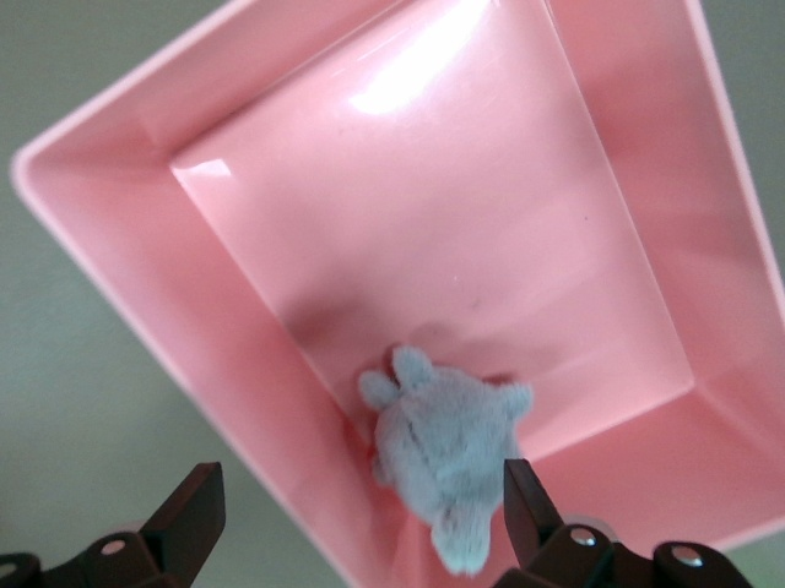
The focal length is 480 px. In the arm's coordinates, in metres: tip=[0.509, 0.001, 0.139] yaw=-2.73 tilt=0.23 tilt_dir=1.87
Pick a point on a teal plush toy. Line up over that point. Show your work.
Teal plush toy: pixel (445, 428)
Where the gripper would land: (381, 313)
Gap right in the picture ≈ 0.037 m
Gap up in the picture ≈ -0.049 m
Picture right, in the arm's axes = (cos(yaw), sin(yaw)) = (cos(-2.73), sin(-2.73)) = (-0.916, -0.400)
Picture up, in the arm's axes = (-sin(yaw), cos(yaw)) = (0.400, -0.916)
Move = gap right × picture right + gap up × picture up = 0.037 × (-0.916, -0.400) + (-0.049) × (0.400, -0.916) = (-0.053, 0.030) m
Goal = tip + move = (0.509, 0.001) + (-0.053, 0.030) = (0.456, 0.031) m
Distance to move = √((-0.053)² + 0.030²) = 0.061 m
Lined up before moving (within 0.02 m)? 0.061 ≥ 0.02, so no
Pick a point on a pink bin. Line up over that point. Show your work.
Pink bin: pixel (494, 184)
Where the gripper would land: (381, 313)
Gap right in the picture ≈ 0.066 m
Gap up in the picture ≈ 0.079 m
Picture right, in the arm's axes = (cos(yaw), sin(yaw)) = (cos(-2.73), sin(-2.73)) = (-0.916, -0.400)
Picture up, in the arm's axes = (-sin(yaw), cos(yaw)) = (0.400, -0.916)
Move = gap right × picture right + gap up × picture up = 0.066 × (-0.916, -0.400) + 0.079 × (0.400, -0.916) = (-0.029, -0.099) m
Goal = tip + move = (0.509, 0.001) + (-0.029, -0.099) = (0.480, -0.098) m
Distance to move = √((-0.029)² + (-0.099)²) = 0.103 m
Lined up before moving (within 0.02 m)? 0.103 ≥ 0.02, so no
